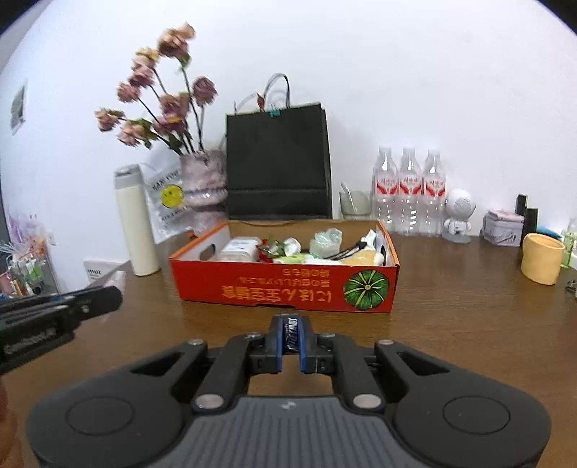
> Is the spot at pixel (173, 73) at less than 50 centimetres from the camera? (yes/no)
No.
> Looking at this photo, is the open orange cardboard box at (285, 288) or the tin at (503, 227) farther from where the picture was taken?
The tin.
> Check the photo: how much farther is the spot at pixel (496, 148) than the spot at pixel (450, 463)? No need to be exact. Don't use digits.
Forty-nine centimetres.
